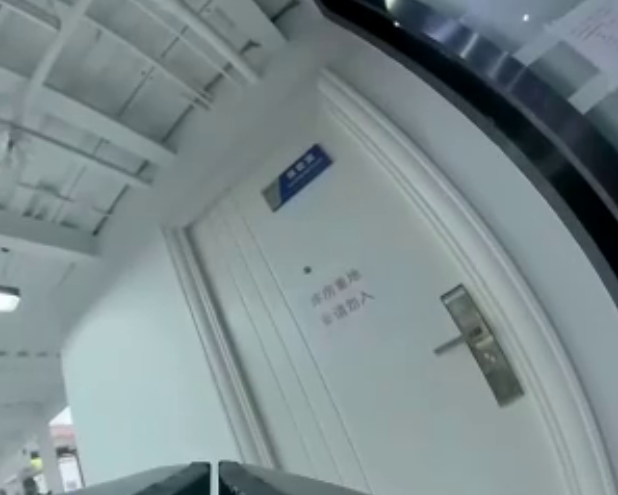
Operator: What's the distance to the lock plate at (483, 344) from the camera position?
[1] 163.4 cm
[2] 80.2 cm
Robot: [2]
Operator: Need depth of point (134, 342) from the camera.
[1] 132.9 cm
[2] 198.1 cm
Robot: [1]
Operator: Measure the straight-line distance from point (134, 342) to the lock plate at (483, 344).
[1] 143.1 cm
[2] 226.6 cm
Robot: [1]
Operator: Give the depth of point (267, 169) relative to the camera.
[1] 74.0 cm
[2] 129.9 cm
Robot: [2]
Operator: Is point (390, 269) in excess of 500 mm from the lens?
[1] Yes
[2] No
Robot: [1]
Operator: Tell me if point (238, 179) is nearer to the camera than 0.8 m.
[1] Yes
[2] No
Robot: [2]
